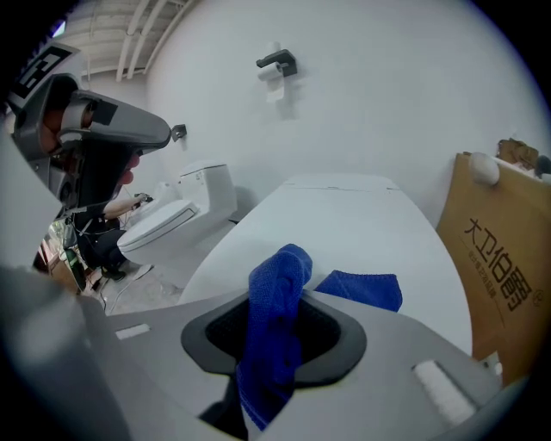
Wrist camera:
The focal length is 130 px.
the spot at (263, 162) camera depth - 77.4 cm
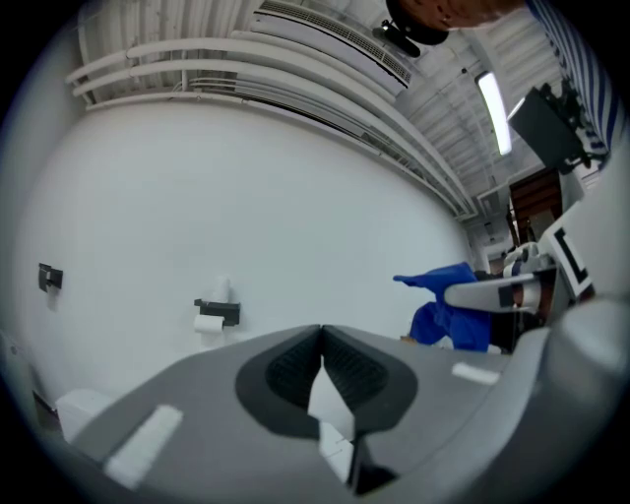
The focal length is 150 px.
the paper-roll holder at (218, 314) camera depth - 50.3 cm
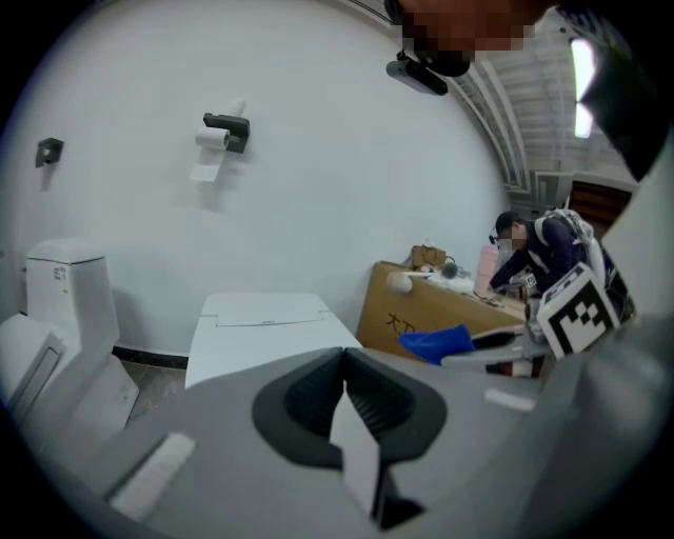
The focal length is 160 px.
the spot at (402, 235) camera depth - 96.6 cm
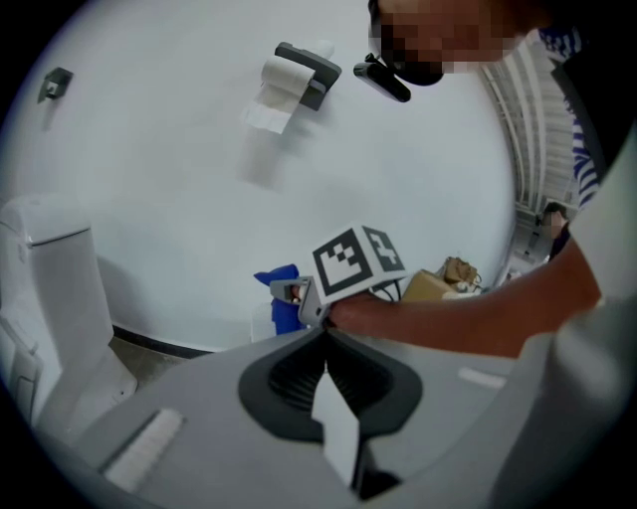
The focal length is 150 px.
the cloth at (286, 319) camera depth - 22.2 cm
